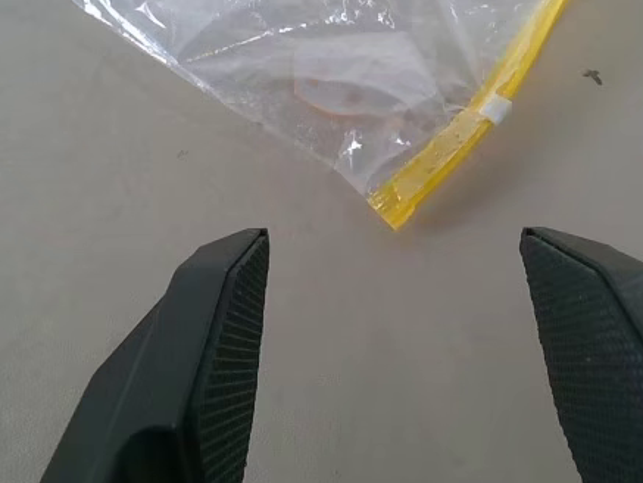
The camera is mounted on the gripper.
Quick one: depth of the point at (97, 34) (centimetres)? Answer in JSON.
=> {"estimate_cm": 20.7}
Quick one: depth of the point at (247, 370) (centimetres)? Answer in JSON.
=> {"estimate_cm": 7.9}
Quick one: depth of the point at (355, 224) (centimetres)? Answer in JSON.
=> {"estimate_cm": 16.2}
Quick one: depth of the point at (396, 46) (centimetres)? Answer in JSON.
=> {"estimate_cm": 20.9}
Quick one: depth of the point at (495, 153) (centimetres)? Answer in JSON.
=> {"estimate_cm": 18.3}
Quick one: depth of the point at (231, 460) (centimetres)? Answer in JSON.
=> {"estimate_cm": 7.2}
